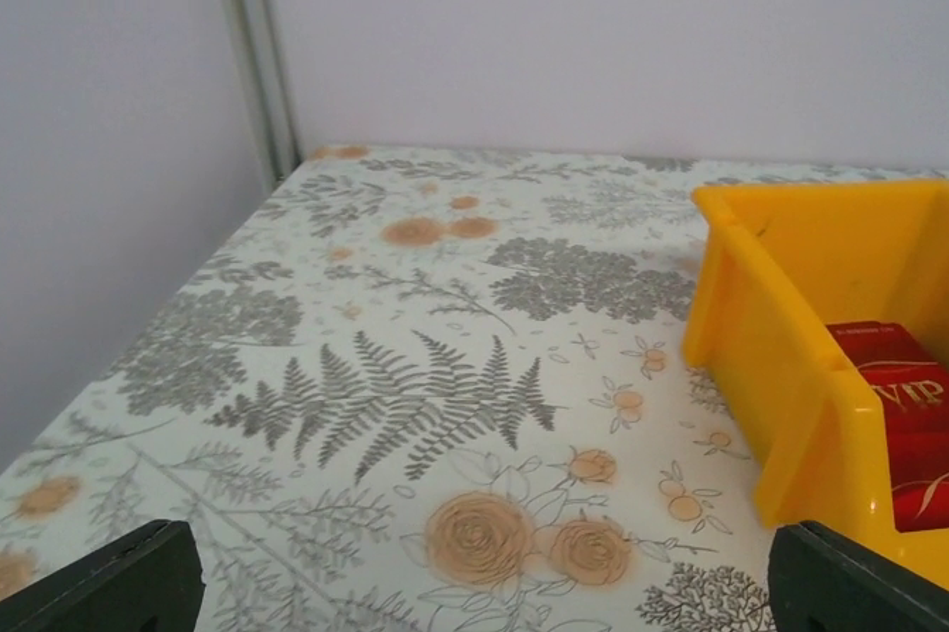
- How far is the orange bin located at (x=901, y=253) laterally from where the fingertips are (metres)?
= 0.199 to the right
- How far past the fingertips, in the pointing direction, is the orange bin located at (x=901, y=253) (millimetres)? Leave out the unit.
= 209
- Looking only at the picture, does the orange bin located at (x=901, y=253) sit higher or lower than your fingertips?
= higher
